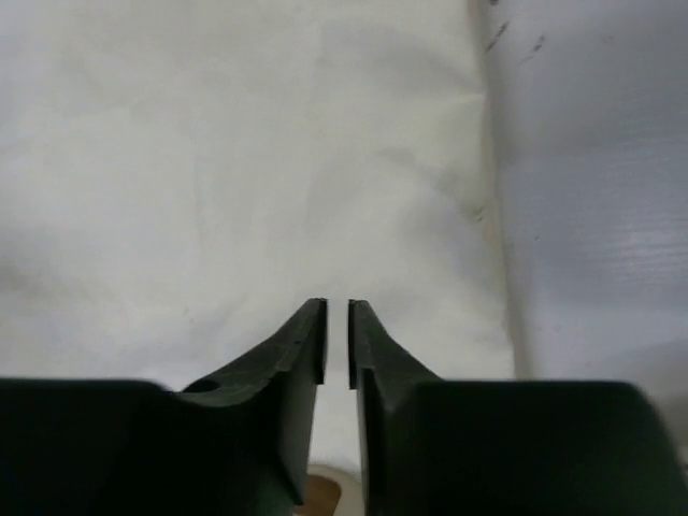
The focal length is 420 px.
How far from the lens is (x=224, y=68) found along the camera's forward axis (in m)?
0.192

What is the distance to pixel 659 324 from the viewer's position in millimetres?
179

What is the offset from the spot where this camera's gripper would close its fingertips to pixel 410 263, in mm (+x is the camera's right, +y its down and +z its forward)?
(33, -15, 57)

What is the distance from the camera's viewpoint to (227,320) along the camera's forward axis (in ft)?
0.886

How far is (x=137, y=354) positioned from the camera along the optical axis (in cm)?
32.4

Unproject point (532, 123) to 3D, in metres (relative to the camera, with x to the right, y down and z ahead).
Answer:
(0.069, -0.051, 0.161)

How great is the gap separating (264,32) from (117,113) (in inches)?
3.98

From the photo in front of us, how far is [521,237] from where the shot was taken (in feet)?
0.598

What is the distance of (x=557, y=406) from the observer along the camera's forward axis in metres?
0.033

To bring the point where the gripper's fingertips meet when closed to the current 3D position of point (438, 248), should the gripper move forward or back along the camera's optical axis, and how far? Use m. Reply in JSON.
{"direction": "forward", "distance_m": 0.048}

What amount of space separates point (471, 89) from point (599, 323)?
118 millimetres

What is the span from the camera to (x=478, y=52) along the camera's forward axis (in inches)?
6.06

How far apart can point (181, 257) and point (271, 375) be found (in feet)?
0.636

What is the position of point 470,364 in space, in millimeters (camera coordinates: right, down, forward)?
(61, 58, 222)

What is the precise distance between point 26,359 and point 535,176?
47.2 cm

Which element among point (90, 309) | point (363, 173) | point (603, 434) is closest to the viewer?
point (603, 434)

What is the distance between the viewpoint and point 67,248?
0.283 metres

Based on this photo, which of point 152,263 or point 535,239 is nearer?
point 535,239

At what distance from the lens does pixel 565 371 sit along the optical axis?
0.206m

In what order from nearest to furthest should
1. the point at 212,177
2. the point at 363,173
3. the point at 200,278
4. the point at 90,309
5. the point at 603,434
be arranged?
the point at 603,434
the point at 363,173
the point at 212,177
the point at 200,278
the point at 90,309

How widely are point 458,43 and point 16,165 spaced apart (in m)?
0.269

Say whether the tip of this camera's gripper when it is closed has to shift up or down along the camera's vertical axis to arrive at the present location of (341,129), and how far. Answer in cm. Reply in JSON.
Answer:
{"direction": "up", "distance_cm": 7.4}

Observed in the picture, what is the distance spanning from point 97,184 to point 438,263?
0.668ft

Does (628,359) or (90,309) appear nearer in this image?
(628,359)

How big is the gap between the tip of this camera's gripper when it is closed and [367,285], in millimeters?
73

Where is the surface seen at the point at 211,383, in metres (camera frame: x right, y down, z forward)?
(-0.026, 0.023, 0.077)

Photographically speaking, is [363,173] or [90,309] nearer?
[363,173]
